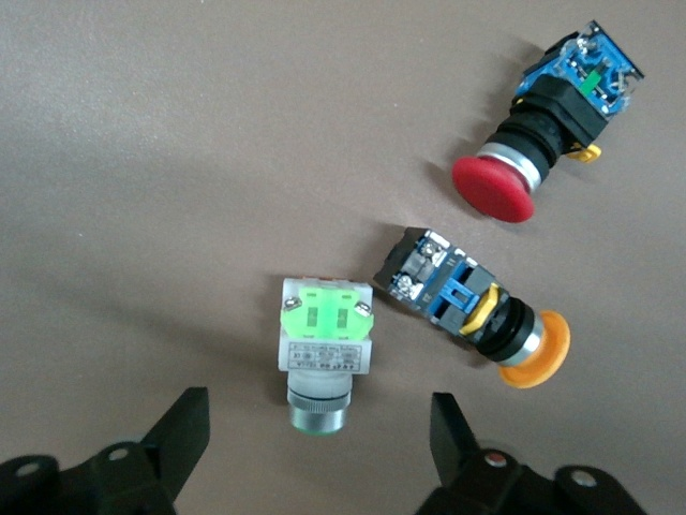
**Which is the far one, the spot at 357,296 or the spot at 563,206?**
spot at 563,206

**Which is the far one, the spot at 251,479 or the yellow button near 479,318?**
spot at 251,479

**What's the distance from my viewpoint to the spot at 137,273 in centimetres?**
17.8

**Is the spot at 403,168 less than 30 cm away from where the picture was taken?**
Yes

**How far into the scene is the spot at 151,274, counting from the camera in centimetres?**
17.9

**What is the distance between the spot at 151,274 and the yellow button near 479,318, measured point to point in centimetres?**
13.8

